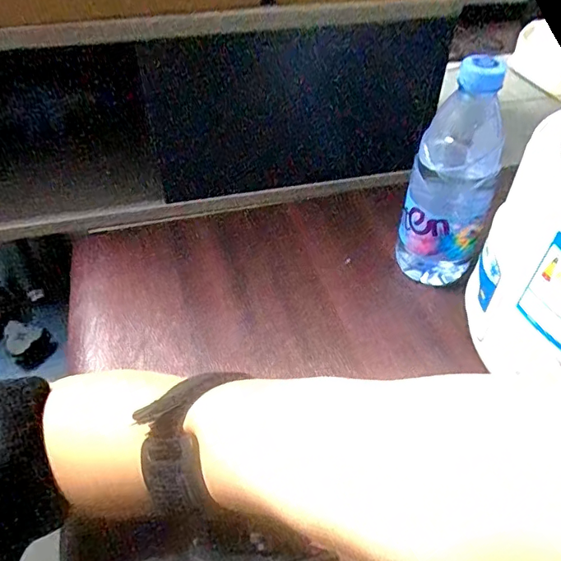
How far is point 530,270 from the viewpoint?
0.302 metres

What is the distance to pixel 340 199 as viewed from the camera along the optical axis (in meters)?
0.603

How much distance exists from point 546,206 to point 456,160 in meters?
0.110

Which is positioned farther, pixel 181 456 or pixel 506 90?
pixel 506 90

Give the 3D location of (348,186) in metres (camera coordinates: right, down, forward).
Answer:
(0.083, -0.115, 0.597)

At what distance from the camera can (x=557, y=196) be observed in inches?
11.28

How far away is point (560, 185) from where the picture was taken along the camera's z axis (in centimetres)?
28.6

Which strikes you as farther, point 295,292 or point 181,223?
point 295,292

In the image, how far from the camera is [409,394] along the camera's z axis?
0.152 metres

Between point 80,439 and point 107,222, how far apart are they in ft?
1.092

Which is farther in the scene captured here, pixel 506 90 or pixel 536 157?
pixel 506 90

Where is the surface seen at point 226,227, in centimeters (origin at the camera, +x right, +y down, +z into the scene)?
(-6.3, -6.2, 57.6)

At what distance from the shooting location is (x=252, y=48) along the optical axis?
1.562 ft

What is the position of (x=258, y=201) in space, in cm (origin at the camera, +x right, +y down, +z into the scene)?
(-2.5, -9.2, 57.1)

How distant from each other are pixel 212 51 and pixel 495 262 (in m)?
0.323

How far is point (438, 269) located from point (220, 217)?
0.249m

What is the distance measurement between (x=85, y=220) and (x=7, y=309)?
14.6 centimetres

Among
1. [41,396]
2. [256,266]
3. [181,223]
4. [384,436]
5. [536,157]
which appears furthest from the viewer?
[256,266]

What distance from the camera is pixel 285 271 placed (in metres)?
0.645

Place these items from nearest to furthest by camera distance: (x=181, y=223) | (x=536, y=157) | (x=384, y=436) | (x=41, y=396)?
(x=384, y=436), (x=41, y=396), (x=536, y=157), (x=181, y=223)

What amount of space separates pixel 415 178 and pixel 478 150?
0.054 metres

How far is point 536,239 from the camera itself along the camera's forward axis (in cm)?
29.6

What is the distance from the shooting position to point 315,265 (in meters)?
0.653
